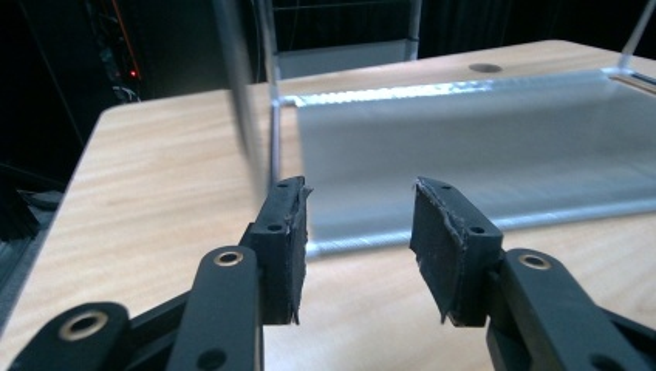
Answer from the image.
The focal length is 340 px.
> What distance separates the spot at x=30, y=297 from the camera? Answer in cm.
20.1 cm
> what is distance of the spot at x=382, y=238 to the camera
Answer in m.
0.231 m
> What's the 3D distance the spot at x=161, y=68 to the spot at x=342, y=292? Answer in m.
1.708 m
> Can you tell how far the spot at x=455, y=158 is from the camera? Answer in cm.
31.2 cm
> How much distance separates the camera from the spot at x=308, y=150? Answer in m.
0.334 m
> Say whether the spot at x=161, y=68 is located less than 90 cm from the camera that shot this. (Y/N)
N
